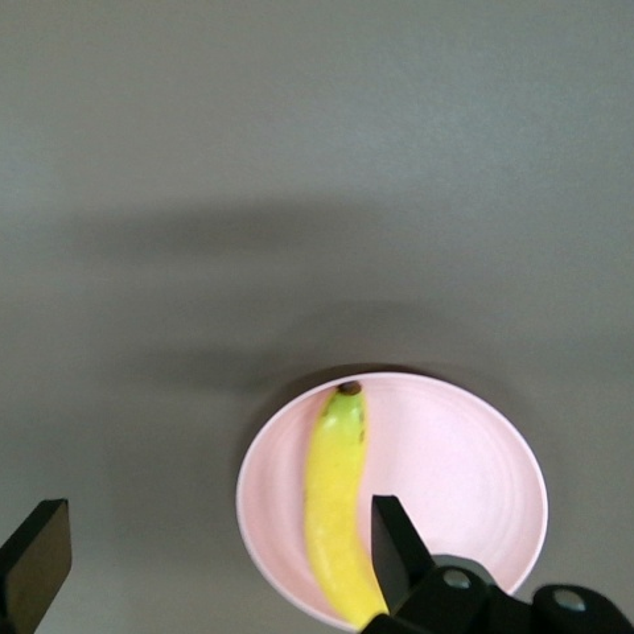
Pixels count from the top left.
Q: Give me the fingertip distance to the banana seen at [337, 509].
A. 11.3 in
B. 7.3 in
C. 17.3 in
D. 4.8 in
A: B
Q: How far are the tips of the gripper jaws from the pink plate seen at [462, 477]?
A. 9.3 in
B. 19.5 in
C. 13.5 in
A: A
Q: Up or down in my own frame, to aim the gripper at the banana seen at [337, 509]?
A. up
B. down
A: B
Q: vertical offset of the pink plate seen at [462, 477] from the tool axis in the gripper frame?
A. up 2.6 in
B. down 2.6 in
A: B
